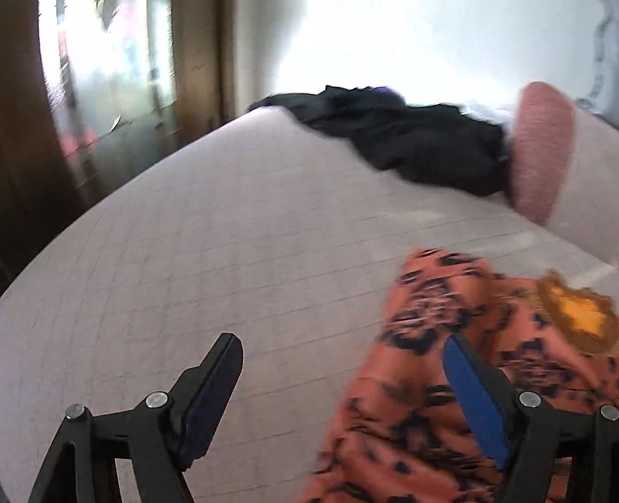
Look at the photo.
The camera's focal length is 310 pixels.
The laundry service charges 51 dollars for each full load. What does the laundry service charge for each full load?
51 dollars
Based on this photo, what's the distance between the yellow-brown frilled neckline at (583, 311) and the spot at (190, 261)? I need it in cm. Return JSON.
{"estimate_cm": 46.5}
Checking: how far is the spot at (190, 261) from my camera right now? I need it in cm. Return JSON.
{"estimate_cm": 32.2}
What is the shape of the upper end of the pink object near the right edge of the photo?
Its upper end is rounded.
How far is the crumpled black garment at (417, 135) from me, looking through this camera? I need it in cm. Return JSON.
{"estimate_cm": 41.6}
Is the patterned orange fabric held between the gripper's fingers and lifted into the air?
No, it is not.
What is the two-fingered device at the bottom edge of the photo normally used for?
Gripping and picking up objects
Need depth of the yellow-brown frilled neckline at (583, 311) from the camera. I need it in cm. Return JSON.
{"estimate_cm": 26.0}
